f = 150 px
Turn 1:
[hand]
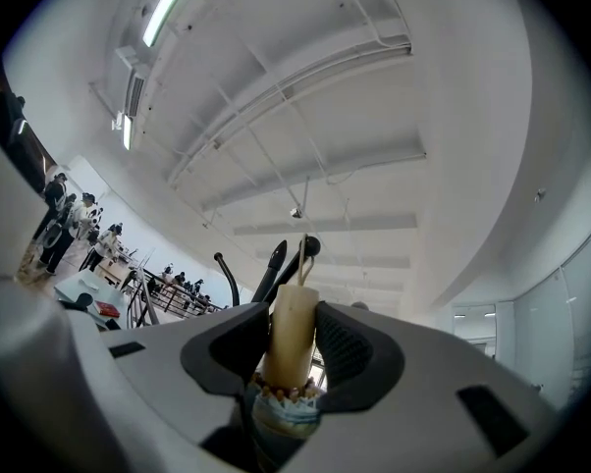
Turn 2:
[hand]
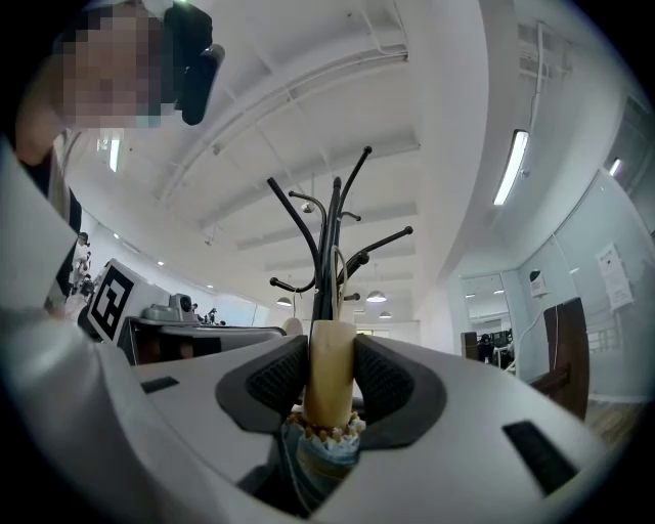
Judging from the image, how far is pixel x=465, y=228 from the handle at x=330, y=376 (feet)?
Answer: Looks like 5.6 ft.
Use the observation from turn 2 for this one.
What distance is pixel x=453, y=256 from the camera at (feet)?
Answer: The camera is 5.3 ft from pixel x=453, y=256.
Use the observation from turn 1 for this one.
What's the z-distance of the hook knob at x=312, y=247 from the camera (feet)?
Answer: I'd estimate 0.4 ft.
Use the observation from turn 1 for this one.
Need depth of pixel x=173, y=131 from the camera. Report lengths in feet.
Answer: 6.4 ft or so.
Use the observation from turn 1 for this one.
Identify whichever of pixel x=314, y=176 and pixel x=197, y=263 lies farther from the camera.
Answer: That would be pixel x=197, y=263.
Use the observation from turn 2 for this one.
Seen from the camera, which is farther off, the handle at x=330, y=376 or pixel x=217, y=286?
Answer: Pixel x=217, y=286 is more distant.
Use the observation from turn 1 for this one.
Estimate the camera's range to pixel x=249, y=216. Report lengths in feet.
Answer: Roughly 13.5 ft.
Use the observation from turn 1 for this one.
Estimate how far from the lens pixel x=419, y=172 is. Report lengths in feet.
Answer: Pixel x=419, y=172 sits about 5.4 ft away.
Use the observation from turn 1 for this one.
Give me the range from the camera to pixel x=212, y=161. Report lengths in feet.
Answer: It's roughly 8.6 ft from the lens.
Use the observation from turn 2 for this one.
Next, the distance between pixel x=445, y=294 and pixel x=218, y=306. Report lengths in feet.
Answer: Somewhere around 24.0 ft.
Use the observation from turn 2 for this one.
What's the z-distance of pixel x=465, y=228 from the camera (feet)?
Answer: About 3.9 ft from the camera.
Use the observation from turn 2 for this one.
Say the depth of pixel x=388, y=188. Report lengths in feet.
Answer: 8.6 ft or so.
